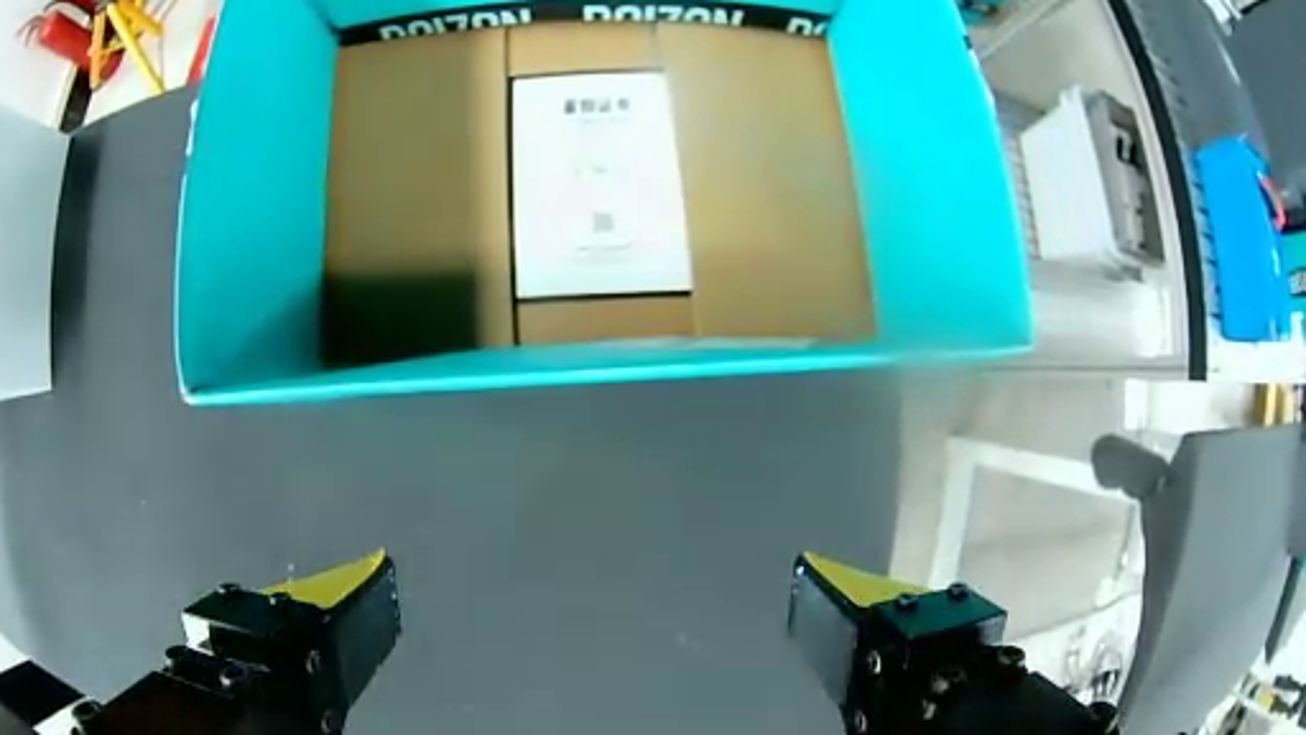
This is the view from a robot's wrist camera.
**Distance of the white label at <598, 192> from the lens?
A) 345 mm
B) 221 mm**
A

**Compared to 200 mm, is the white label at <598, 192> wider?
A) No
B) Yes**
A

